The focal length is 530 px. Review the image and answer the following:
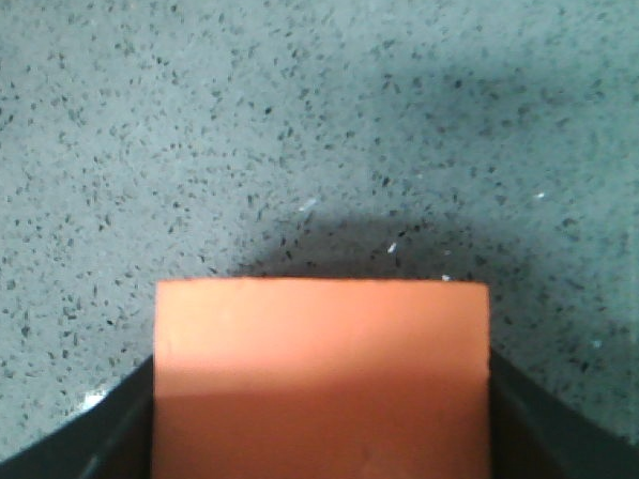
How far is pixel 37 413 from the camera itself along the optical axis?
15.8 centimetres

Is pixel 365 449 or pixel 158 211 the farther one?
pixel 158 211

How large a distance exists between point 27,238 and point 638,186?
183 mm

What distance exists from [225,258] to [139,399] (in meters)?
0.076

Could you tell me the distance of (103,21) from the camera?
170 mm

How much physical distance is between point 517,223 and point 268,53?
92 mm

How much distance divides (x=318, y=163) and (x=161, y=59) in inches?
2.40

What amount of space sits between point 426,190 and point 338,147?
0.030m

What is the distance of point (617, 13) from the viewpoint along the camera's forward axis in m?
0.160

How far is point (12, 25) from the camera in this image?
0.562ft

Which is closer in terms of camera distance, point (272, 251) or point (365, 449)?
point (365, 449)

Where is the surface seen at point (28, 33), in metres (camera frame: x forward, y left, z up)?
(0.171, 0.095, 0.067)

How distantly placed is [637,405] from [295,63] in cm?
14.0

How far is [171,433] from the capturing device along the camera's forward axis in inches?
3.59

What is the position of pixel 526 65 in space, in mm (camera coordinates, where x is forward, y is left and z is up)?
(160, -63, 53)

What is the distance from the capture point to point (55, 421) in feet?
0.516

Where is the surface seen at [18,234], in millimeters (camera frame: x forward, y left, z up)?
(164, 93, 2)

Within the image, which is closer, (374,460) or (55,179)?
(374,460)

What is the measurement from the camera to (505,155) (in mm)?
157

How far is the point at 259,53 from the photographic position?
165mm

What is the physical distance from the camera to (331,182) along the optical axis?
159mm
